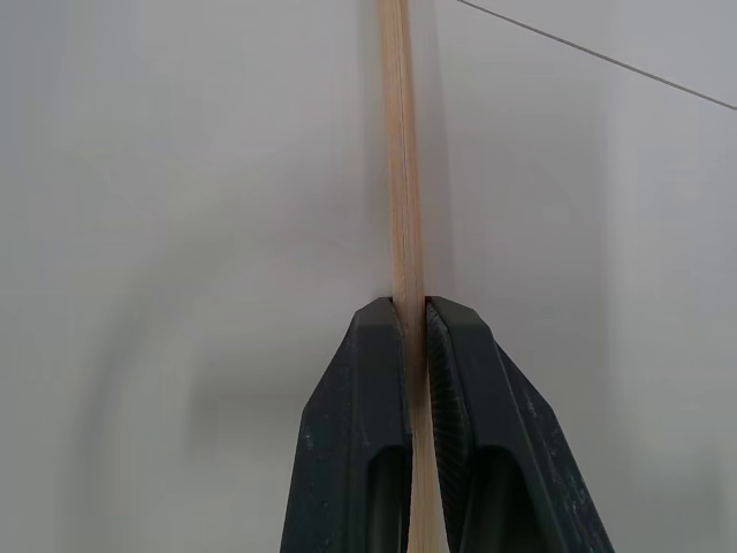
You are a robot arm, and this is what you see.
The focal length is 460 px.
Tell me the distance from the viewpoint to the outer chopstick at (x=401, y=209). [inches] 4.0
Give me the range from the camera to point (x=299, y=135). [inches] 4.3
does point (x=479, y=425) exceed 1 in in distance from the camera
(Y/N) Y.
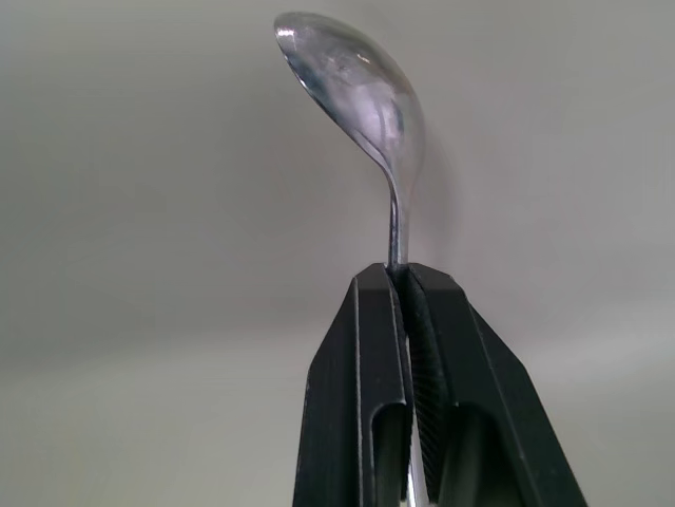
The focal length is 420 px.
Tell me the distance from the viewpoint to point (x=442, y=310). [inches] 2.8
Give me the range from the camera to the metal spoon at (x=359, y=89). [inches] 3.8
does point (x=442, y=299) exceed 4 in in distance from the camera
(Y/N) N.
